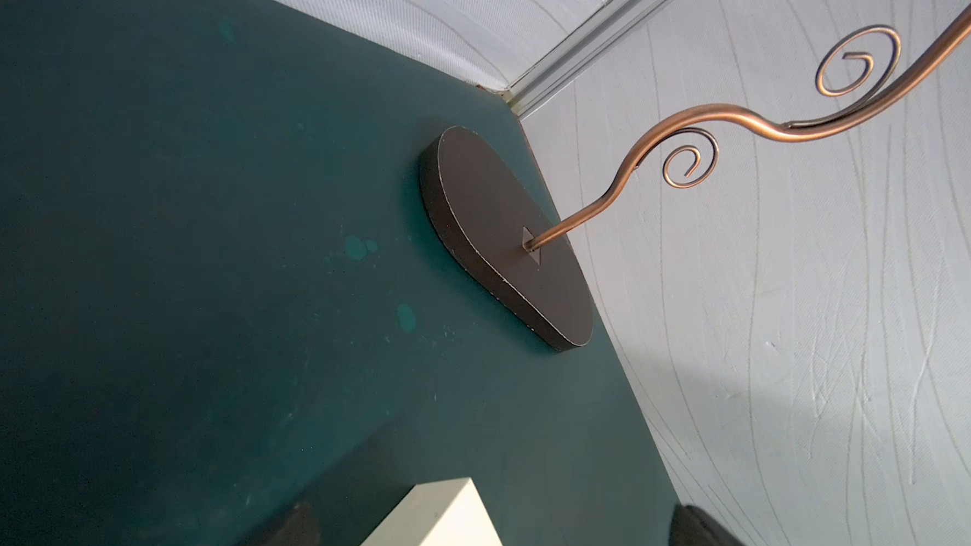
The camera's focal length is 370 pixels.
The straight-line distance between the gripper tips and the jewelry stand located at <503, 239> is 0.210 metres.
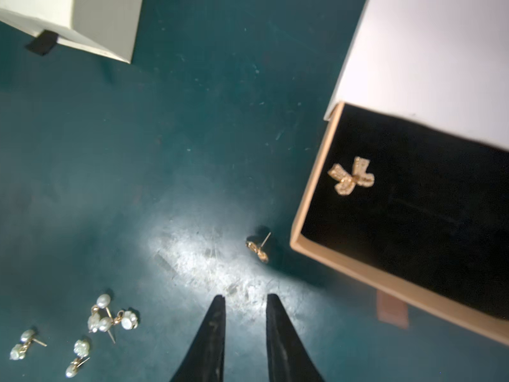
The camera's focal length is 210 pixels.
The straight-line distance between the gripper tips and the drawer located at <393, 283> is 0.059 metres.
